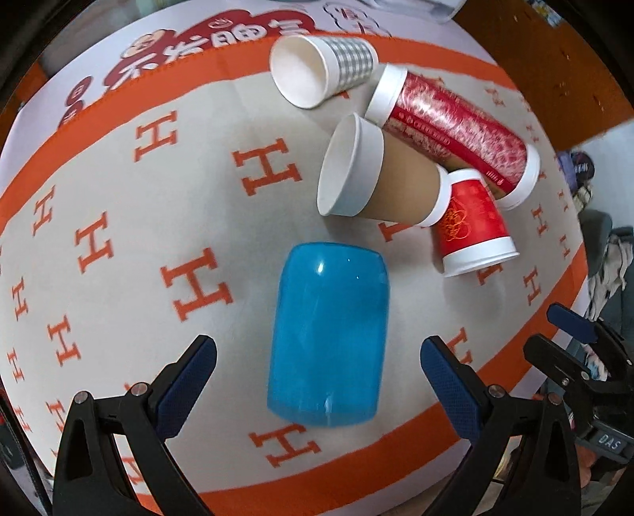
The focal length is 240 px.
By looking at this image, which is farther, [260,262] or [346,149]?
[260,262]

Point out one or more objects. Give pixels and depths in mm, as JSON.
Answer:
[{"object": "sleeved cup", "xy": [380, 176], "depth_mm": 145}, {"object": "plastic cup", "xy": [331, 337], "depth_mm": 139}, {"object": "checked cup", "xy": [321, 71], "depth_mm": 161}, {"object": "tall cup", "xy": [455, 127], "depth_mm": 160}, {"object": "small paper cup", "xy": [471, 230], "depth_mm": 165}]

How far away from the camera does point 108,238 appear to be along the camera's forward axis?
163mm

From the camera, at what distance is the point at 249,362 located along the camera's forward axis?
7.16 inches

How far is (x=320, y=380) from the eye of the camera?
135 millimetres

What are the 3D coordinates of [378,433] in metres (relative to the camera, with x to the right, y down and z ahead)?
(0.063, 0.163, 0.198)

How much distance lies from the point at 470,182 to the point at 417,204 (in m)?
0.062

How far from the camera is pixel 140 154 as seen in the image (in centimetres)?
17.2

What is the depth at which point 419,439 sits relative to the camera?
0.674ft

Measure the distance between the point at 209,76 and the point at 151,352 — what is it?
28.7cm

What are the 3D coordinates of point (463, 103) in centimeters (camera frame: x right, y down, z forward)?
(13.6, -15.3, 15.4)

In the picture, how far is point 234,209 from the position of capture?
0.615 feet

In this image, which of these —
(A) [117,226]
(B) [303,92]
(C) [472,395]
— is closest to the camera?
(C) [472,395]

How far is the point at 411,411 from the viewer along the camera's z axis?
0.674 feet

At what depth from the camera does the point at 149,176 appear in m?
0.174

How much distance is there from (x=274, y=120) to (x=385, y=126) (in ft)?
0.346

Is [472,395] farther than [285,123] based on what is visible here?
No

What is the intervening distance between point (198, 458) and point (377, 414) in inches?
7.20
